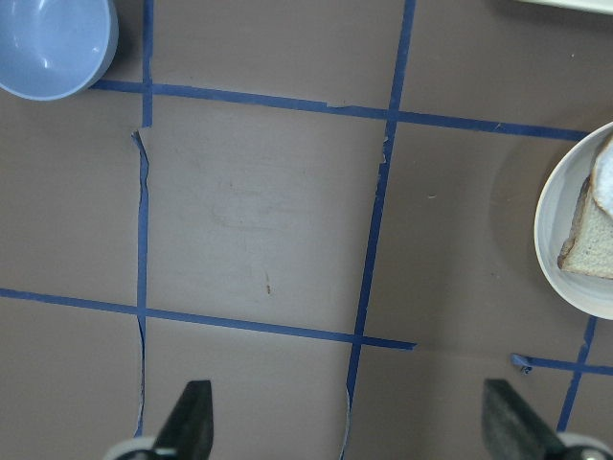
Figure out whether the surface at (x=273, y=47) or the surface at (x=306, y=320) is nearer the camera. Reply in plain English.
The surface at (x=273, y=47) is in front.
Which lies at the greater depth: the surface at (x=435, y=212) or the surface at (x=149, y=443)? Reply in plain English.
That would be the surface at (x=149, y=443).
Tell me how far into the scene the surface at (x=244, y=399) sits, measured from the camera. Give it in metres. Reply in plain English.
I'd say 0.506 m.
